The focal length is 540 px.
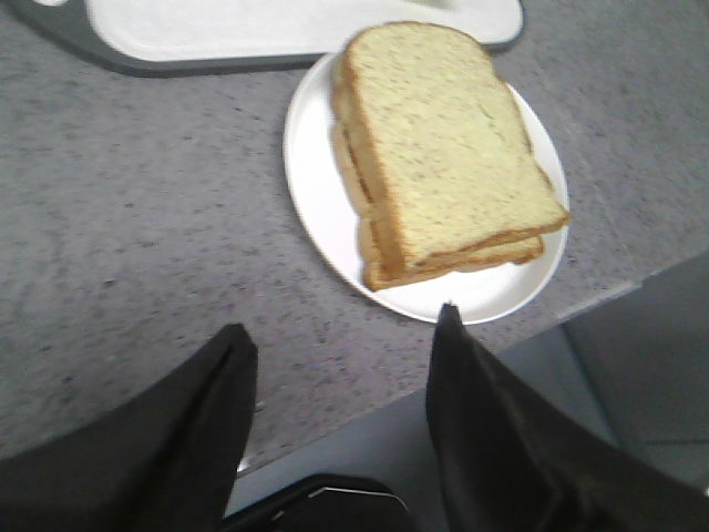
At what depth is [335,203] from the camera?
29.6 cm

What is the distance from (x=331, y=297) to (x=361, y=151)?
0.078 m

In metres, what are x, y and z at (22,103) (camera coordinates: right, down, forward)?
(-0.156, -0.065, 0.256)

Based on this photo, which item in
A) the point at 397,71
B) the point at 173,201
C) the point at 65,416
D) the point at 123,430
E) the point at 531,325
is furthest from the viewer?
the point at 531,325

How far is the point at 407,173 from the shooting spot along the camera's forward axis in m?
0.277

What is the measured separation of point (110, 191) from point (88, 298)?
0.172 feet

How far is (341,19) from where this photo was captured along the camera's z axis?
0.346 m

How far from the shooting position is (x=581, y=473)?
0.067 meters

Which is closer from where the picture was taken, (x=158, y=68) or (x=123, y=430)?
(x=123, y=430)

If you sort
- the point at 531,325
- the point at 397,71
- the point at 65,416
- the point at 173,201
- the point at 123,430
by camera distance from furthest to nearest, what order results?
the point at 531,325
the point at 397,71
the point at 173,201
the point at 65,416
the point at 123,430

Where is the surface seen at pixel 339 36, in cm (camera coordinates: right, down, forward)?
(-1.0, -12.8, 34.0)

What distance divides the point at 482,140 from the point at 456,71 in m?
0.045

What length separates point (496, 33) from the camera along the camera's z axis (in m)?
0.399

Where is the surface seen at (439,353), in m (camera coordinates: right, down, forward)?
(0.019, 0.025, 0.122)

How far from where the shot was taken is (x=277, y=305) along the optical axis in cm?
26.8

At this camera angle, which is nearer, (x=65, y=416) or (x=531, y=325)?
(x=65, y=416)

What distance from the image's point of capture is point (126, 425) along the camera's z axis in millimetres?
76

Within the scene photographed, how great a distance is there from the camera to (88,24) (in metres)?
0.277

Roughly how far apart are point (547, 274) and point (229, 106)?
0.667 feet

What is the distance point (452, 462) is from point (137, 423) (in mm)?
58

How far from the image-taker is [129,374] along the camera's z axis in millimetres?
233

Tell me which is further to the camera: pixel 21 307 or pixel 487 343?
pixel 487 343

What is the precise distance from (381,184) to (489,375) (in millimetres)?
186
